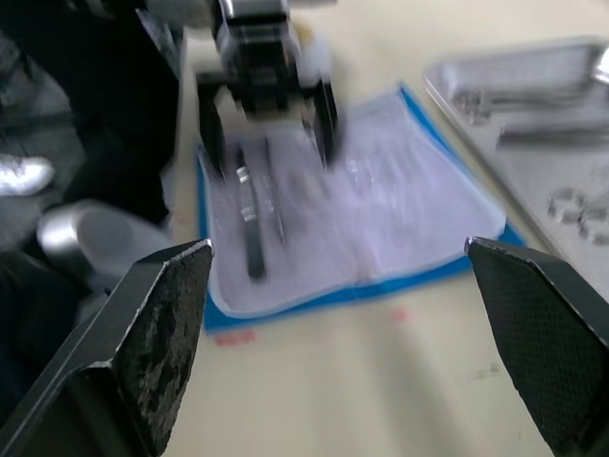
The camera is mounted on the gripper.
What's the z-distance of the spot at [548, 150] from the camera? About 28.7cm.
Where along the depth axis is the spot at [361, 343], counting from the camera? About 19.4cm.
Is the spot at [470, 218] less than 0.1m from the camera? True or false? False.
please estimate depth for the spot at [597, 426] About 5.8cm.
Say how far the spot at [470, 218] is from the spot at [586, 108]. About 19.0cm.
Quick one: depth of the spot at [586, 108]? About 32.1cm.
